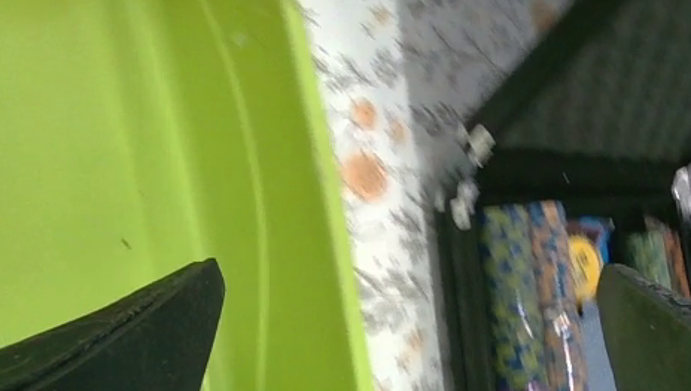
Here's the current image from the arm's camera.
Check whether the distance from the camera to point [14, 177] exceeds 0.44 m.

nope

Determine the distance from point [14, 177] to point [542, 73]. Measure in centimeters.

approx. 25.1 cm

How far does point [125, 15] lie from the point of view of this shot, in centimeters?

approx. 29.6 cm

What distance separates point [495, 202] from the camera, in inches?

approx. 15.1 in

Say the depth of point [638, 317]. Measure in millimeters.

approx. 116 mm

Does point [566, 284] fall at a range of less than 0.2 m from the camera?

nope

